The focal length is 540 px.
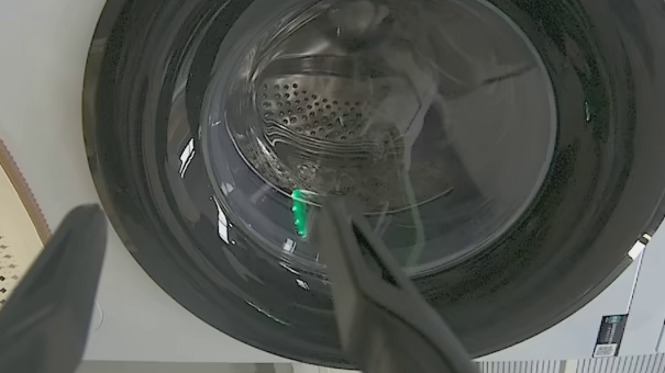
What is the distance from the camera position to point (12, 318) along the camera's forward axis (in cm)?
7.5

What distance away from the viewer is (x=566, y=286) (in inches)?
20.00

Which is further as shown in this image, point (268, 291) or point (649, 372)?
point (649, 372)

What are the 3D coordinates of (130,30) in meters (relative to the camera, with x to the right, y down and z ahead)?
(-0.144, -0.111, 0.363)

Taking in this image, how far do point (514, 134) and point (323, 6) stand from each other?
0.191 metres

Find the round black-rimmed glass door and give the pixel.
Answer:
(142, 69)

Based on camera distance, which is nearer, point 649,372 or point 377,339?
point 377,339

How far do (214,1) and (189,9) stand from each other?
0.019 meters

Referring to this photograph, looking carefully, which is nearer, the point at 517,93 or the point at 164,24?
the point at 164,24

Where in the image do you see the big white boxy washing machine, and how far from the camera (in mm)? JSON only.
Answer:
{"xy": [22, 14], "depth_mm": 386}

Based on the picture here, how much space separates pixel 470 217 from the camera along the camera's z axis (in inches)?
20.35

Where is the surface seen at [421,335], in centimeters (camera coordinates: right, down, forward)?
(1.2, 2.0, 8.1)

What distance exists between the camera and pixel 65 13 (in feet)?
1.267

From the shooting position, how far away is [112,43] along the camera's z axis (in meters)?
0.368

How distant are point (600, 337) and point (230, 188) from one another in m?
0.392

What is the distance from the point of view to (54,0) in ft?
1.245

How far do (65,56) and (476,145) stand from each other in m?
0.356

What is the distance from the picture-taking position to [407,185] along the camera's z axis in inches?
20.86

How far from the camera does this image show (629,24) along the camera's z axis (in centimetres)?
37.6
